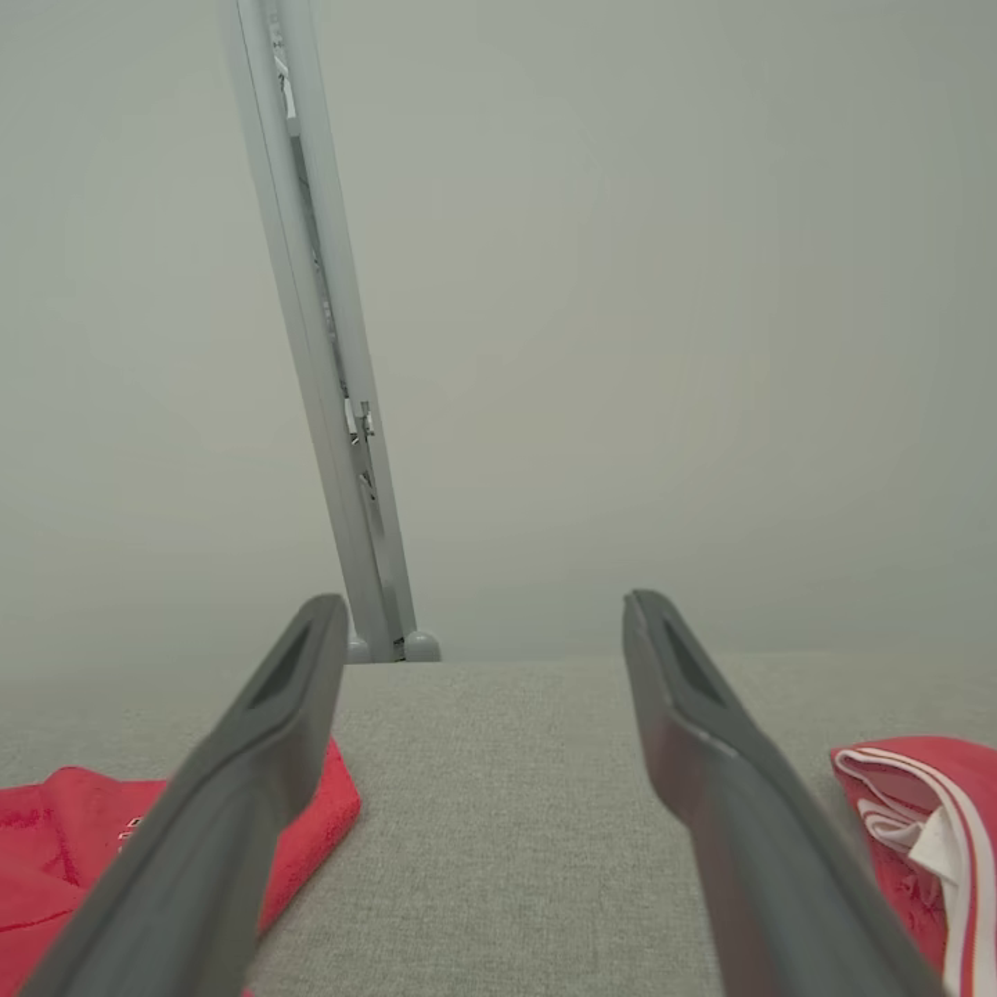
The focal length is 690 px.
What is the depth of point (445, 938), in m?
0.24
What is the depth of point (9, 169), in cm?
65.4
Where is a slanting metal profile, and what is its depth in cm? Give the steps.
Pixel: (313, 251)
Opposite edges: (288, 338), (362, 323)
Size in the image = sqrt((362 - 288)^2 + (338 - 323)^2) = 76 px
Real size: about 7.4 cm
Depth = focal length * real size / size in the image = 690 * 7.4 / 76 = 67.2 cm
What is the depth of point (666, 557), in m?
0.67
